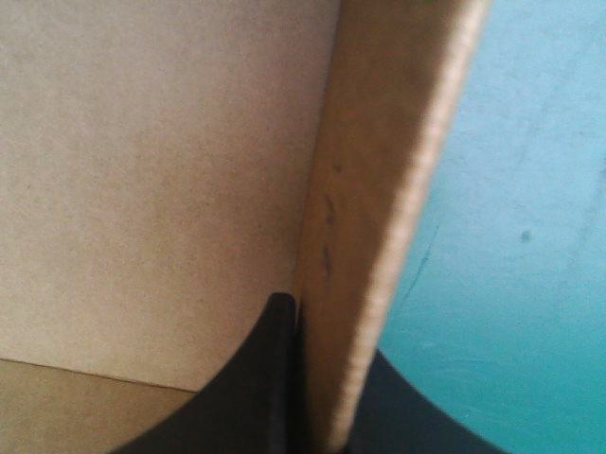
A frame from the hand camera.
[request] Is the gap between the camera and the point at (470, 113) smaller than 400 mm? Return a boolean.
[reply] true
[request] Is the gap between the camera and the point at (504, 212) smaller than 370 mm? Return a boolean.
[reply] true
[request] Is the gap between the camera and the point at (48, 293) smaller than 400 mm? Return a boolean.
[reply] true
